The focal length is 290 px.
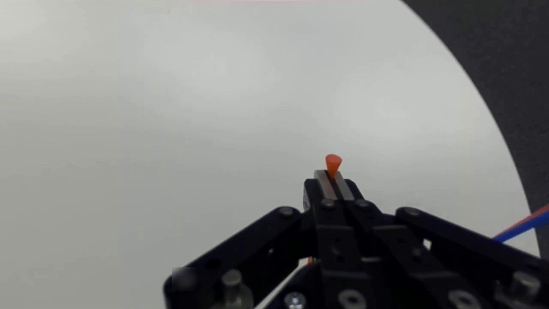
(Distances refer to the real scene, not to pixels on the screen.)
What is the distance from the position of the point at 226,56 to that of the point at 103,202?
0.920 ft

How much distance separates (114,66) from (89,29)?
0.218 ft

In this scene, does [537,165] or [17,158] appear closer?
[17,158]

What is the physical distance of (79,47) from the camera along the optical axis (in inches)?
16.23

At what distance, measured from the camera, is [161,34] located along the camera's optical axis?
45.2 centimetres

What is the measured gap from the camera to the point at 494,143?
585 mm

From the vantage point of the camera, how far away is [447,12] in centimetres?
183.6

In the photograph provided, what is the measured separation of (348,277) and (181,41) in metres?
0.46

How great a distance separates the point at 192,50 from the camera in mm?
461

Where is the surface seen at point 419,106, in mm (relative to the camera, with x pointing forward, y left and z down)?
(559, -284, -91)

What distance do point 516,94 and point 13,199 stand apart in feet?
7.68

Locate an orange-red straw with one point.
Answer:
[333,162]

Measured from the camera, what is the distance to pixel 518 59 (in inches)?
74.30

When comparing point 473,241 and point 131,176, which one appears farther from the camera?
point 131,176

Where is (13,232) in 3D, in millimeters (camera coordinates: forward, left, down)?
(335, 292, 90)

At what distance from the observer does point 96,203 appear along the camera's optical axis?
0.37 meters

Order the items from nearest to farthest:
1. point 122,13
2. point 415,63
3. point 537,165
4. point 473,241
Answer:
point 473,241, point 122,13, point 415,63, point 537,165

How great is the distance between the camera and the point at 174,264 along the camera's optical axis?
0.37 meters
